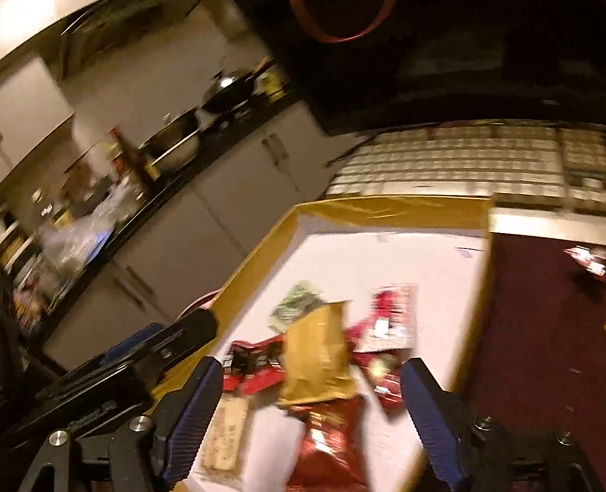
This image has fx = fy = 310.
Tell which is farther away: the spot at pixel (473, 64) or the spot at pixel (58, 185).
The spot at pixel (58, 185).
Estimate depth: the spot at pixel (542, 301). Report lengths in mm.
~177 mm.
i need the depth for the spot at pixel (181, 253)
Report lengths in mm.
~1015 mm.
Quick one: depth of the spot at pixel (521, 163)? Report lengths in mm.
~259 mm.
